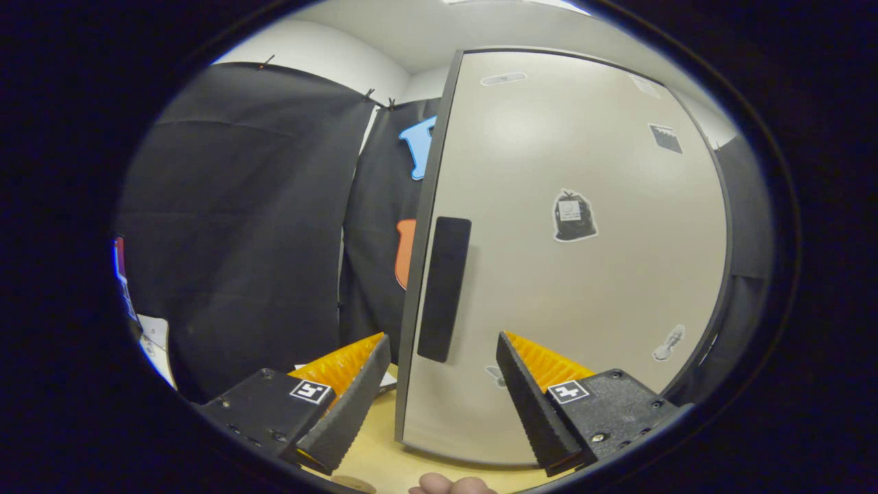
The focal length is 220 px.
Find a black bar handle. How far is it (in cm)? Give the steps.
Location: (453, 228)
Opposite edges: (426, 286), (460, 291)
Apparent size = sqrt((460 - 426)^2 + (291 - 286)^2) = 34 px
Real size: about 3.2 cm
Distance from the camera = focal length * real size / apparent size = 220 * 3.2 / 34 = 20.7 cm
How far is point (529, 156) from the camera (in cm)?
19.2
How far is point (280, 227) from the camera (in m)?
0.650
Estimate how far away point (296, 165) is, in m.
0.674
